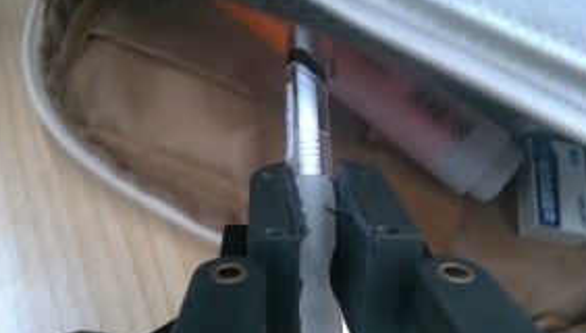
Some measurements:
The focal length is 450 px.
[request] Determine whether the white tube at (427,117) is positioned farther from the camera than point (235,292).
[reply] yes
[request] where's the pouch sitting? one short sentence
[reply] The pouch is on a light wooden surface.
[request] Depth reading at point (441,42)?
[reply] Its depth is about 3.6 inches.
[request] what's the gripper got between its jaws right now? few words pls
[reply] a pen with a grey grip
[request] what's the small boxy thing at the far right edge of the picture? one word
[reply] eraser
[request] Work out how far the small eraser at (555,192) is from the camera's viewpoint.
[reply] 5.5 inches.
